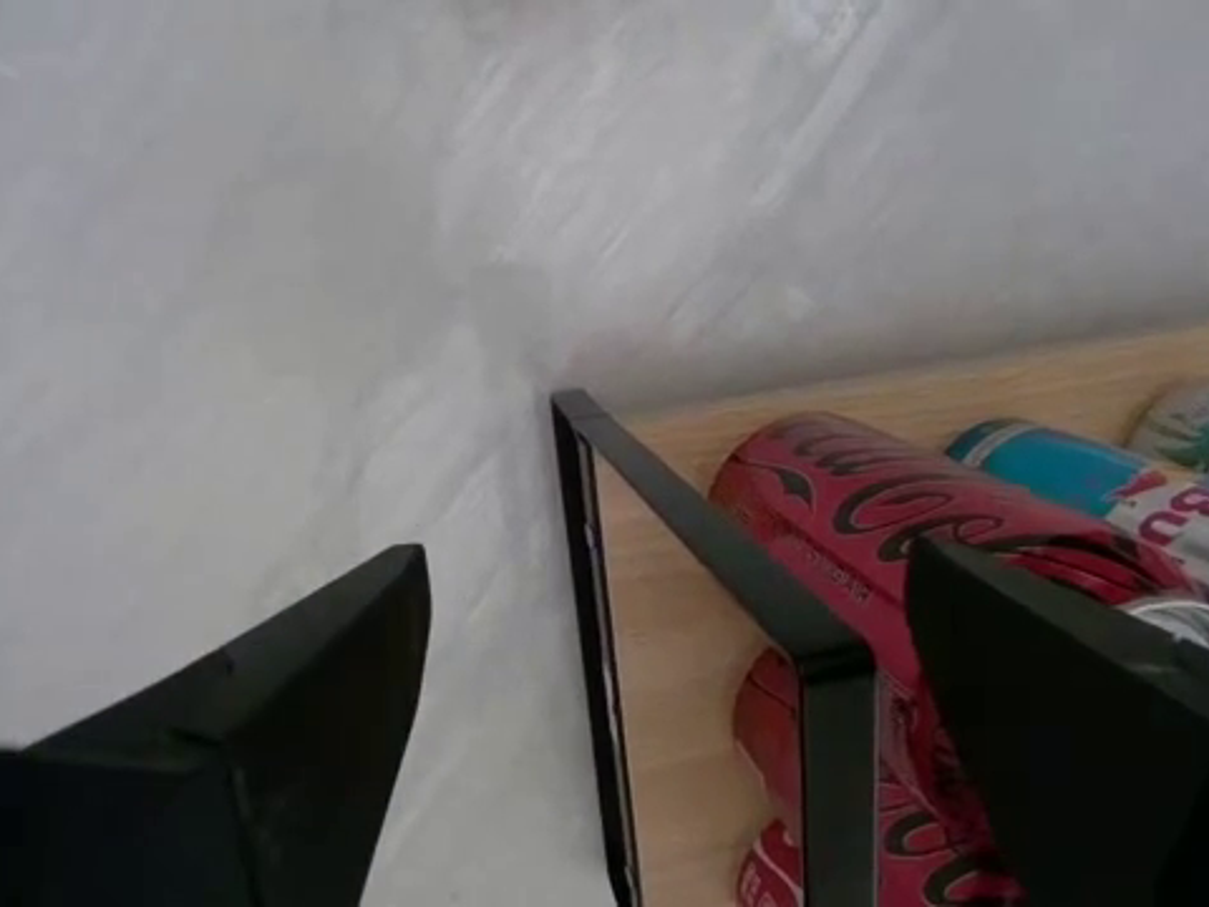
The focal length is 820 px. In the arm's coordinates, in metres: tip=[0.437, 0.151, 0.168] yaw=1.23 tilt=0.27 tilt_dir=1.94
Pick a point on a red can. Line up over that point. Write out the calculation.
Red can: at (834, 492)
Going straight down, the gripper lands at: (511, 418)
Gap right in the image ≈ 0.061 m
Gap up in the image ≈ -0.005 m
Image right, in the arm's axes = (cos(yaw), sin(yaw)) = (cos(1.23), sin(1.23)) = (0.334, 0.942)
Image up, in the arm's axes = (-sin(yaw), cos(yaw)) = (-0.942, 0.334)
Move = gap right × image right + gap up × image up = 0.061 × (0.334, 0.942) + (-0.005) × (-0.942, 0.334) = (0.025, 0.056) m
Goal = tip + move = (0.437, 0.151) + (0.025, 0.056) = (0.462, 0.207) m
Distance to move = √(0.025² + 0.056²) = 0.061 m
Lined up before the move (within 0.02 m)? 0.061 ≥ 0.02, so no
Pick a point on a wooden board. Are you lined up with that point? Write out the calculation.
Wooden board: at (1081, 386)
Going straight down, the gripper lands at: (511, 418)
Gap right in the image ≈ 0.181 m
Gap up in the image ≈ 0.012 m
Image right, in the arm's axes = (cos(yaw), sin(yaw)) = (cos(1.23), sin(1.23)) = (0.334, 0.942)
Image up, in the arm's axes = (-sin(yaw), cos(yaw)) = (-0.942, 0.334)
Move = gap right × image right + gap up × image up = 0.181 × (0.334, 0.942) + 0.012 × (-0.942, 0.334) = (0.049, 0.175) m
Goal = tip + move = (0.437, 0.151) + (0.049, 0.175) = (0.486, 0.326) m
Distance to move = √(0.049² + 0.175²) = 0.182 m
Lined up (within 0.02 m)? 0.182 ≥ 0.02, so no
